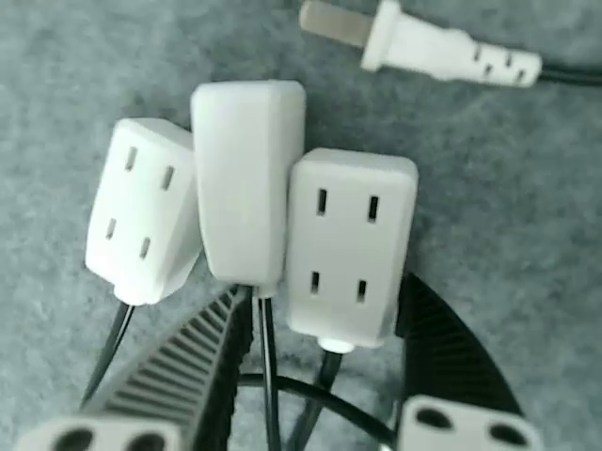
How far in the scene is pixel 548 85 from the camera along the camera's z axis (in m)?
0.12

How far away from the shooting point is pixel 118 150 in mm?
134

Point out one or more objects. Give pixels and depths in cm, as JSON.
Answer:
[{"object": "outlet socket", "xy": [350, 226], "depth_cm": 11.7}, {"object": "loose plug", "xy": [423, 48], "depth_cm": 12.1}]

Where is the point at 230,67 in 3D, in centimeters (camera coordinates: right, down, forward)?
(-2.0, -5.1, 14.2)

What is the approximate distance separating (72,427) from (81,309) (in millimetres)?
124

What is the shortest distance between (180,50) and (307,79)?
44 mm

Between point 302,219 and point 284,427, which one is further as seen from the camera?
point 284,427

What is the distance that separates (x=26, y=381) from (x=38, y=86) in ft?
0.44

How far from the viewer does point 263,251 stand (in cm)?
12.5

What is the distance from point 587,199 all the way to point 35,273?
20.8cm

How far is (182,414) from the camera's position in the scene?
0.08 m

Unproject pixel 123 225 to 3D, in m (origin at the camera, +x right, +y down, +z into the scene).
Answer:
(-0.055, 0.002, 0.140)

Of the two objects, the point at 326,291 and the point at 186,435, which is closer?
the point at 186,435

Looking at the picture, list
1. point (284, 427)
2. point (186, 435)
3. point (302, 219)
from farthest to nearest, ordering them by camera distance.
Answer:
1. point (284, 427)
2. point (302, 219)
3. point (186, 435)

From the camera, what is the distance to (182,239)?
141 mm

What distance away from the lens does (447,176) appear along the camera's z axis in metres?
0.14

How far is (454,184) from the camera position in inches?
5.35

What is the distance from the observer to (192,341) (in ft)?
0.32
